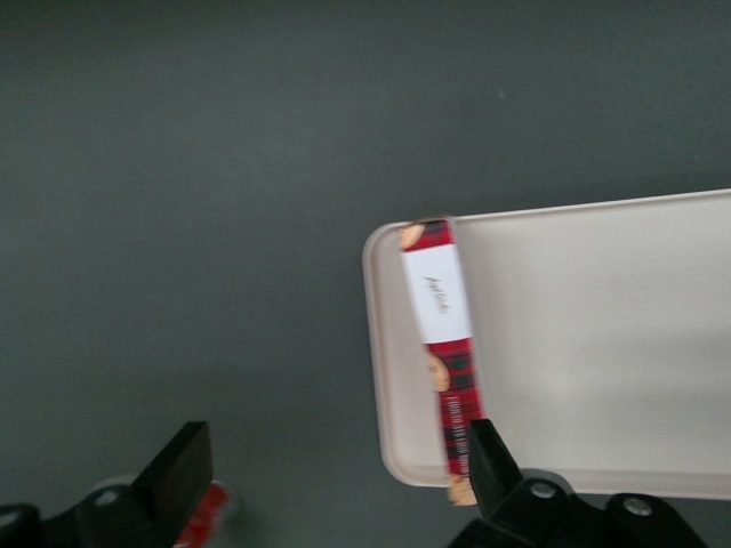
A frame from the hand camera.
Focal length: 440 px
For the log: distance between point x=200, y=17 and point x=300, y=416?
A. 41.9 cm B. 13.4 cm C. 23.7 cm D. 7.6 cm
A. 41.9 cm
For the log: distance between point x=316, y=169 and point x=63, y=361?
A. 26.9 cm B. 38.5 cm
B. 38.5 cm
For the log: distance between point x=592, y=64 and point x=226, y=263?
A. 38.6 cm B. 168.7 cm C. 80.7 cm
A. 38.6 cm
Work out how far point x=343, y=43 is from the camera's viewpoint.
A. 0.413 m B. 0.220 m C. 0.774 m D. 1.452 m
A. 0.413 m
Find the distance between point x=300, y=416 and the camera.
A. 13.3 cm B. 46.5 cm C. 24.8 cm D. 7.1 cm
B. 46.5 cm
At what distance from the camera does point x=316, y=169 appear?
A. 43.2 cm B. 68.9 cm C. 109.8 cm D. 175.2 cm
A. 43.2 cm
